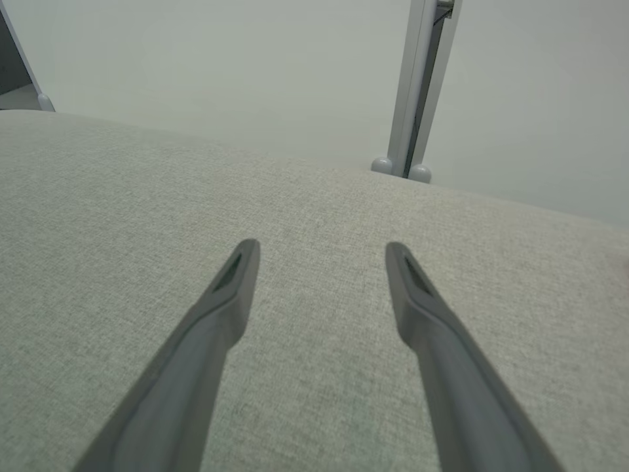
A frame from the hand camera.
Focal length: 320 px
From the look of it, the spot at pixel column 582, row 411 is 12.9 cm from the camera.
Of the spot at pixel column 4, row 142 and the spot at pixel column 381, row 92, the one with the larger depth is the spot at pixel column 381, row 92.
Relative to the camera, the spot at pixel column 287, row 88 sits at a depth of 57.9 cm.
The direct distance between the spot at pixel column 7, row 84 and the spot at pixel column 503, row 84 works out to 221.0 cm.
